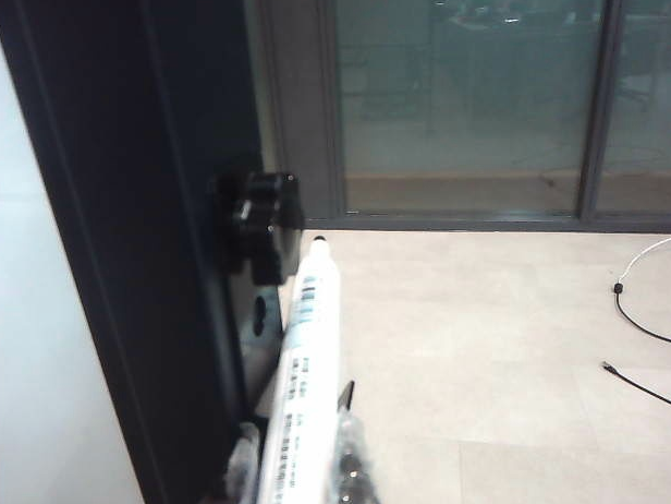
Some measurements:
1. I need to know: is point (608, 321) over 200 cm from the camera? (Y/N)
N.
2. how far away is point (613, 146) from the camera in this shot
Approx. 195 cm.
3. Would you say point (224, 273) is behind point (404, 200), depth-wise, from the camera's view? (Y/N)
N.
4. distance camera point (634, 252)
Approx. 203 cm.
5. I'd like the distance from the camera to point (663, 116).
Approx. 188 cm.
